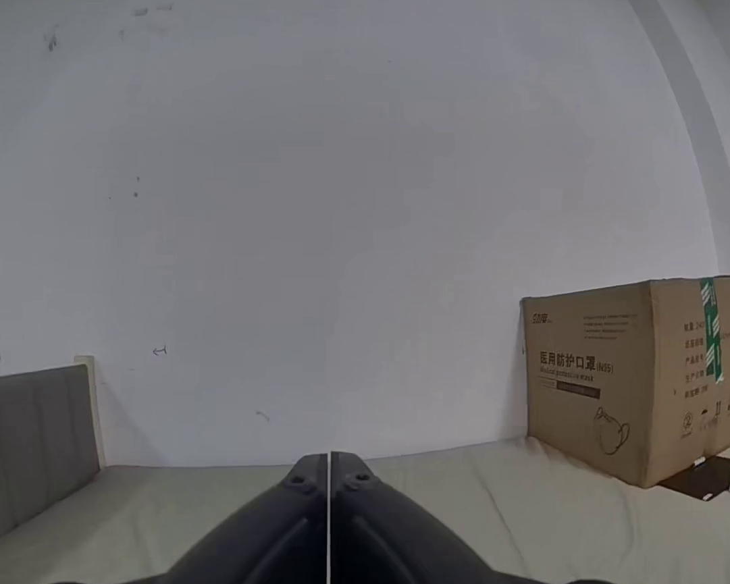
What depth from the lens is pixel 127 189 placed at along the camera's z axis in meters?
1.15

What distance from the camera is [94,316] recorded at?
1088 millimetres

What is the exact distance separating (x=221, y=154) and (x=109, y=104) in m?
0.56

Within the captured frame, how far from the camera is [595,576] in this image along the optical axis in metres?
0.44

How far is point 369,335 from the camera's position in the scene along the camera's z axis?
4.024 feet

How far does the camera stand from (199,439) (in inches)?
43.48

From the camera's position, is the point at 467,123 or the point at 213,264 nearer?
the point at 213,264

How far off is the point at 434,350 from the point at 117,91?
5.101ft

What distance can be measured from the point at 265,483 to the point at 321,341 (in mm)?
466

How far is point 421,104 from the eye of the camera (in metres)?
1.33

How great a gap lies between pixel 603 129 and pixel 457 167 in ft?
2.71

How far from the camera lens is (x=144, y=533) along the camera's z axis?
62.6 cm

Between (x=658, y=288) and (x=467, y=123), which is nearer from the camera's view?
(x=658, y=288)

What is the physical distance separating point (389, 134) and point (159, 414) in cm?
124.9

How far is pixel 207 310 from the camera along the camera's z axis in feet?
3.78

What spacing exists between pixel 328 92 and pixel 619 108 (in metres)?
1.41

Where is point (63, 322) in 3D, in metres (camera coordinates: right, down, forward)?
(-1.049, 0.104, 1.065)

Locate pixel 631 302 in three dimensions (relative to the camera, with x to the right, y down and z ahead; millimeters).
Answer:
(653, 23, 801)

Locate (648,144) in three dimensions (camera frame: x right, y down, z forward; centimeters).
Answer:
(142.3, -72.3, 149.7)

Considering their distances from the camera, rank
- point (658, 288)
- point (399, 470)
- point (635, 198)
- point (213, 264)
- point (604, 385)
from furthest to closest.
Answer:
point (635, 198), point (213, 264), point (399, 470), point (604, 385), point (658, 288)

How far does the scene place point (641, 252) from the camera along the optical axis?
1.42 meters

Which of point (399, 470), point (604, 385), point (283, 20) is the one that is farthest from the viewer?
point (283, 20)

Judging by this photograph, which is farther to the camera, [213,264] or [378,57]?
[378,57]
